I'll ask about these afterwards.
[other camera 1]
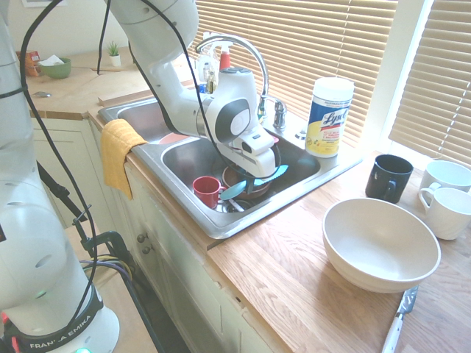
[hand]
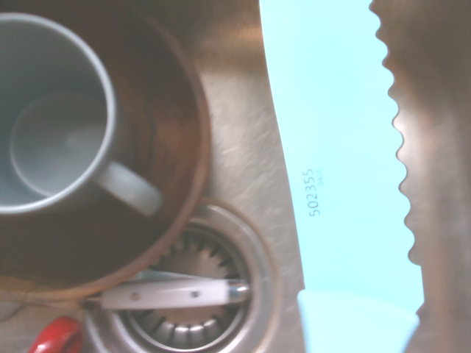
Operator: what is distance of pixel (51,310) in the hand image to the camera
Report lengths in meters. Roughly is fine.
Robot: Roughly 0.29 m
